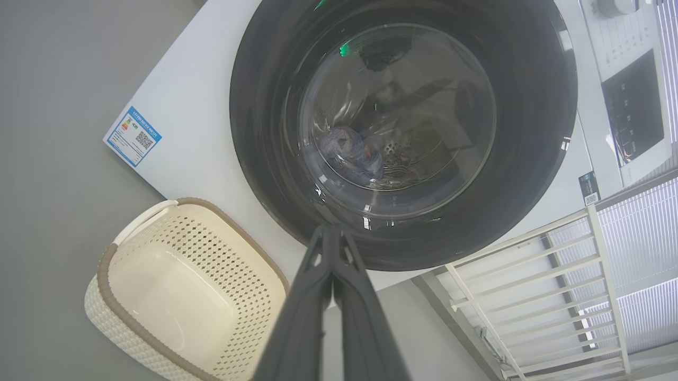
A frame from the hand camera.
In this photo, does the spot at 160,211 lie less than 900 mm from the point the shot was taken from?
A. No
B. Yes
B.
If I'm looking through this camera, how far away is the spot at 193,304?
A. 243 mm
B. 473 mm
B.
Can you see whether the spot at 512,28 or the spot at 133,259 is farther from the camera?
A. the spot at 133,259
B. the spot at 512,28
A.
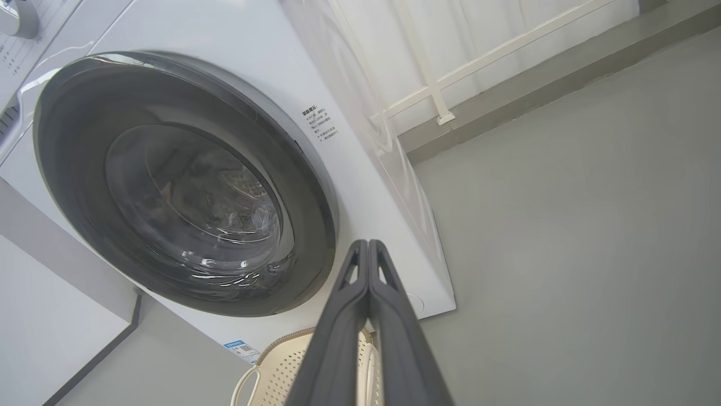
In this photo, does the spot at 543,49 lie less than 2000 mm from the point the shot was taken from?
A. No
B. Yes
B.
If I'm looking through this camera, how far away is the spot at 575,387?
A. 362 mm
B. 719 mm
A.
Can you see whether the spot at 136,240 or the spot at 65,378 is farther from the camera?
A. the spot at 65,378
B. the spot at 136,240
A.
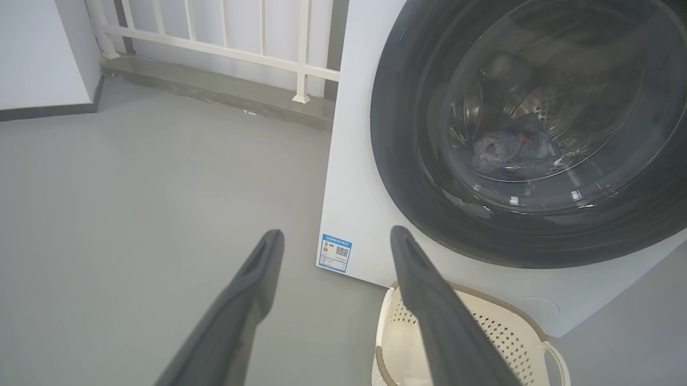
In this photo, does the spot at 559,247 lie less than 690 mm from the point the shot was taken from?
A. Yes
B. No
A.
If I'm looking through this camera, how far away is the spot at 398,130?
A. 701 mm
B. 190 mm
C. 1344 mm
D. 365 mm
D.
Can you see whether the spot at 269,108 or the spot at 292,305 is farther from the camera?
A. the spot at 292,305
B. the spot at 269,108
B.
